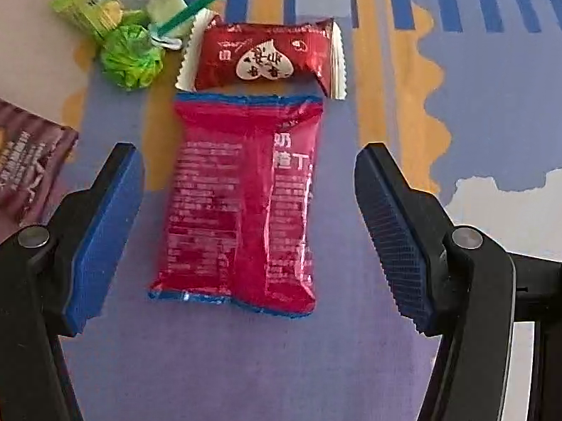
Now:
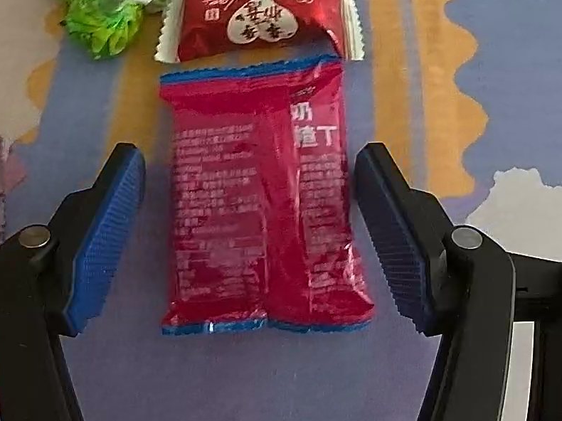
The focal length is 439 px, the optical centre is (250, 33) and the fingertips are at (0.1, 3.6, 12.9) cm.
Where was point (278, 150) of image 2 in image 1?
[259, 167]
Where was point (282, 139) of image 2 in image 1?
[264, 159]
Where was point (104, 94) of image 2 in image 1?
[133, 120]
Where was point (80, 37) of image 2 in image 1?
[114, 73]
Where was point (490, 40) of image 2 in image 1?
[456, 71]
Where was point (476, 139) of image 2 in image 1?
[441, 153]
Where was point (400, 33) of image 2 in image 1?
[379, 66]
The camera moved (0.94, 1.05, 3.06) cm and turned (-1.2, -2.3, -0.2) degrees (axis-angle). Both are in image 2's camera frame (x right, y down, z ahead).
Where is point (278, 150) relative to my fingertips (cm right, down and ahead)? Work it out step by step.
Same point in image 1: (259, 167)
Lens distortion: small
Corrected for the turn = (259, 167) rotated by (1.2, 2.3, 0.2) degrees = (276, 157)
Shift in y = 157 - 150 = 7 px, too small to triangulate
Depth: about 11.4 cm
Right of the camera = (x - centre x) * depth / focal length = (278 - 250) * 11.4 / 439 = 0.7 cm
Down from the camera = (y - centre y) * depth / focal length = (150 - 33) * 11.4 / 439 = 3.0 cm
From the fingertips = (right, down, depth) - fingertips = (0.7, 3.0, 11.4) - (0.1, 3.6, 12.9) = (0.6, -0.6, -1.5) cm
If I closed now, would that point be between the fingertips? yes
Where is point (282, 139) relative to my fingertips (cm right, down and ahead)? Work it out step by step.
Same point in image 1: (264, 159)
Lens distortion: small
Corrected for the turn = (264, 159) rotated by (1.2, 2.3, 0.2) degrees = (281, 149)
Shift in y = 149 - 139 = 10 px
Pixels from centre = 149 - 33 = 116 px
Depth = (focal length * move down - pixels from centre * move ahead) / shift = (439 * 1.05 - 116 * 3.06) / 10 = (460.95 - 354.96) / 10 = 105.99 / 10 = 10.6 cm
Right of the camera = (x - centre x) * depth / focal length = (282 - 250) * 10.6 / 439 = 0.8 cm
Down from the camera = (y - centre y) * depth / focal length = (139 - 33) * 10.6 / 439 = 2.6 cm
From the fingertips = (right, down, depth) - fingertips = (0.8, 2.6, 10.6) - (0.1, 3.6, 12.9) = (0.7, -1.0, -2.3) cm
If I closed now, would that point be between the fingertips? maybe
